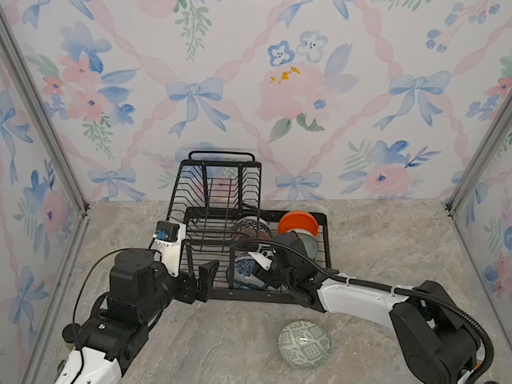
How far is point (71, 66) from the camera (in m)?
0.925
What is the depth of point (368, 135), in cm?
108.0
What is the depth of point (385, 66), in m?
0.935
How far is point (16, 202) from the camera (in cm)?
93.0
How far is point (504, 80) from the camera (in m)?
0.954
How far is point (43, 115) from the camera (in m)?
0.990
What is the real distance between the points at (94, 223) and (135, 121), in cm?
34.5
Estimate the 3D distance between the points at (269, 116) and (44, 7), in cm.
55.6
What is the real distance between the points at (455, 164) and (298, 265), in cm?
70.3
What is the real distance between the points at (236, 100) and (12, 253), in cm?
65.5
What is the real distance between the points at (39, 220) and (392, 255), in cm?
97.5
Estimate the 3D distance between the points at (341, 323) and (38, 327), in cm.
77.9
